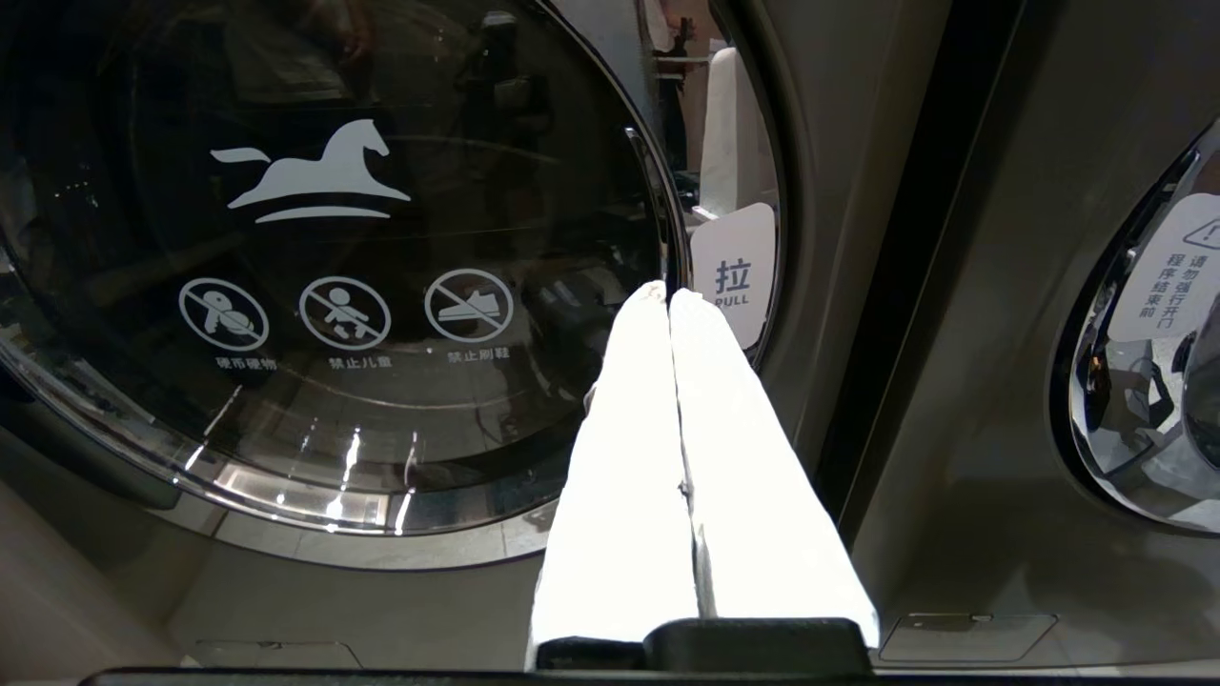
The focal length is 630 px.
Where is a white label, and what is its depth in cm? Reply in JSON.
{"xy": [735, 239], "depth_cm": 35.7}
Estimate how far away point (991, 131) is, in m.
0.351
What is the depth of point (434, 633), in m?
0.632
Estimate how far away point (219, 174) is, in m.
0.336
